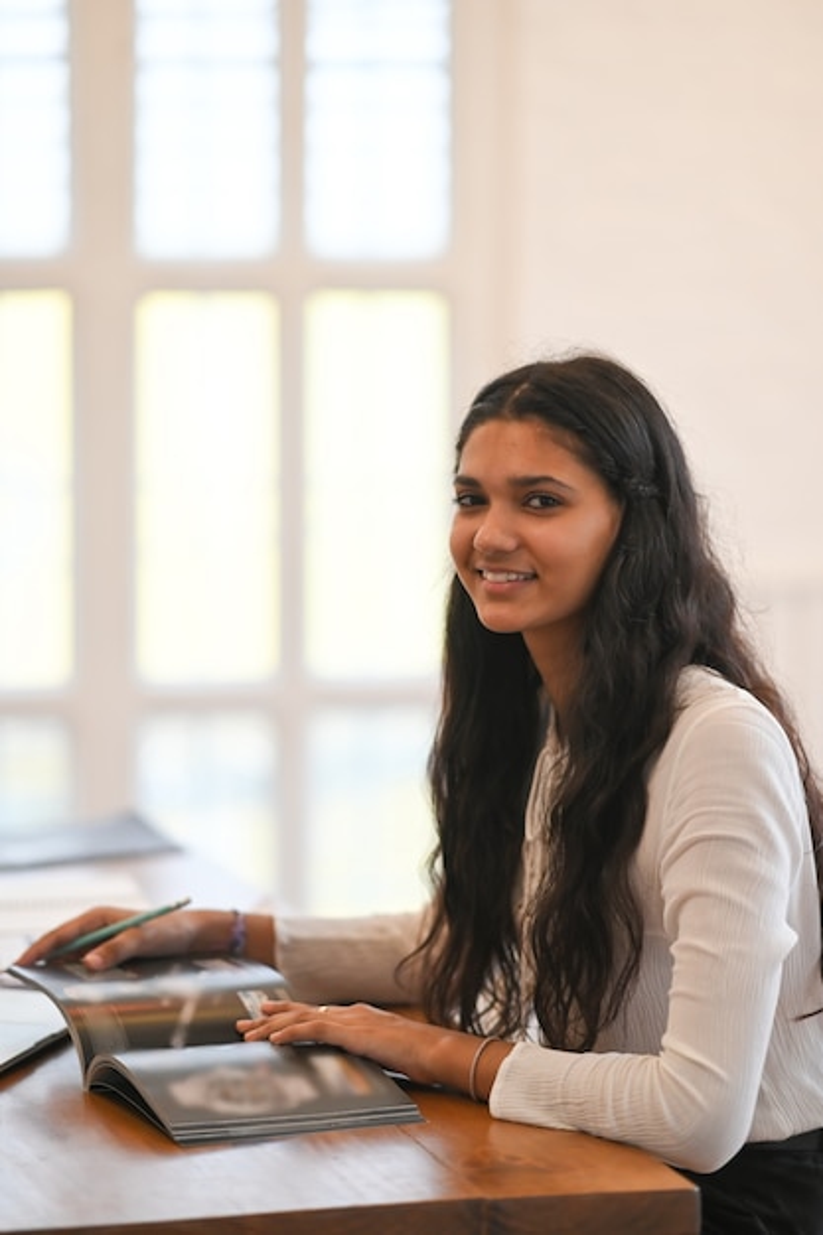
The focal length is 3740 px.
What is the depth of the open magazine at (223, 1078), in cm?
252.0
